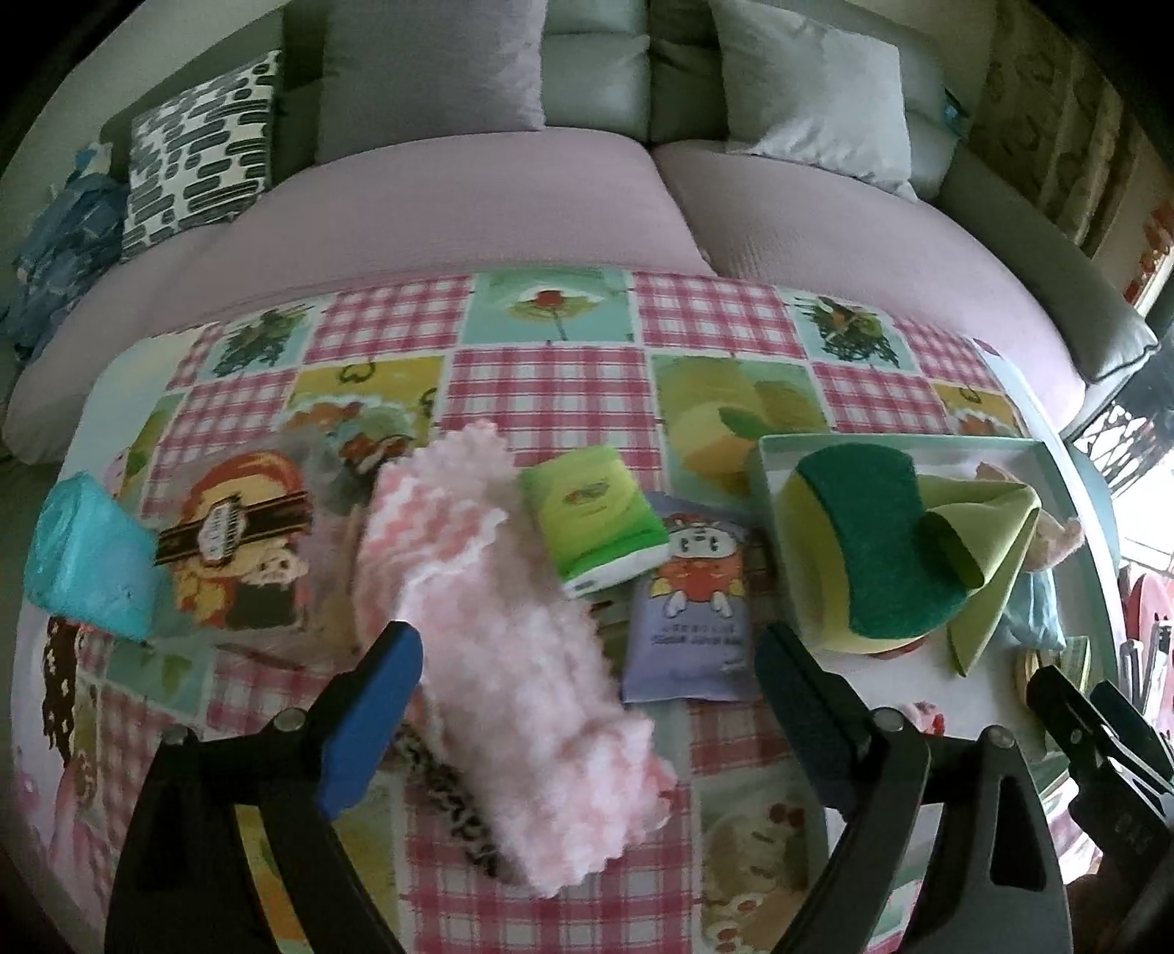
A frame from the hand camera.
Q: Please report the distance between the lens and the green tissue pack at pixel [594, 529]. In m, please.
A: Close to 0.178 m.
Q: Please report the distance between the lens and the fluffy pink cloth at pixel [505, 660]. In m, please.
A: Close to 0.158 m.
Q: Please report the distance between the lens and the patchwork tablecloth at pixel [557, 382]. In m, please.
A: Close to 0.259 m.
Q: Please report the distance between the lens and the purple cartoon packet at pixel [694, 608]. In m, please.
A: Close to 0.181 m.
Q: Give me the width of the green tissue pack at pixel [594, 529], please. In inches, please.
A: Approximately 1.8 in.
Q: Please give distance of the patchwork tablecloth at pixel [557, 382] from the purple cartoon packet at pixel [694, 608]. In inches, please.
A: About 6.0 in apart.
